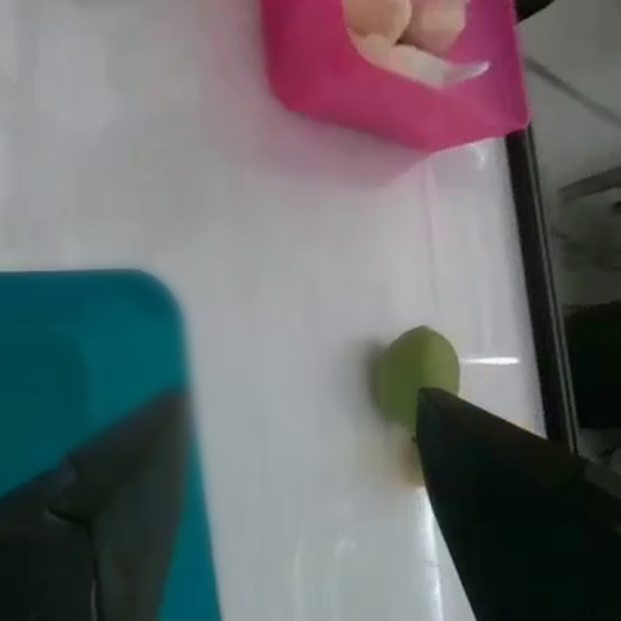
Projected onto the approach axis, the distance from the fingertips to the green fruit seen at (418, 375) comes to 19.0 cm.
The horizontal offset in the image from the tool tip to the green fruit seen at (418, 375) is 8.3 cm to the right.
